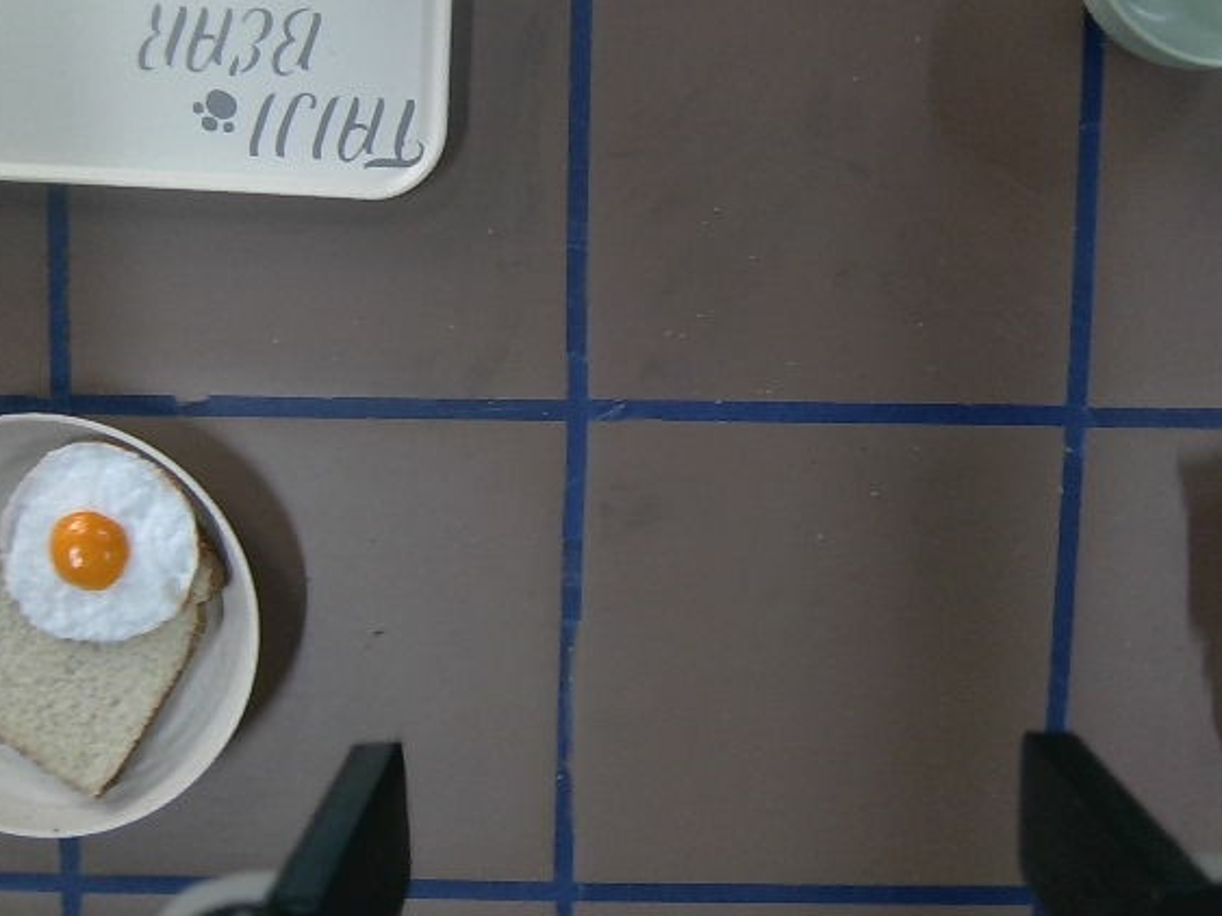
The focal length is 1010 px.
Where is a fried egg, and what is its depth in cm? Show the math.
Pixel: (98, 530)
Endpoints: (82, 444), (115, 639)
Size in the image = sqrt((115 - 82)^2 + (639 - 444)^2) = 198 px
Physical size ≈ 9.0 cm
Depth = focal length * physical size / size in the image = 1010 * 9.0 / 198 = 45.9 cm
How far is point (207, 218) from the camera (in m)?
0.470
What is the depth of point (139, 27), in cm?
46.1
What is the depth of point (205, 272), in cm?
47.2
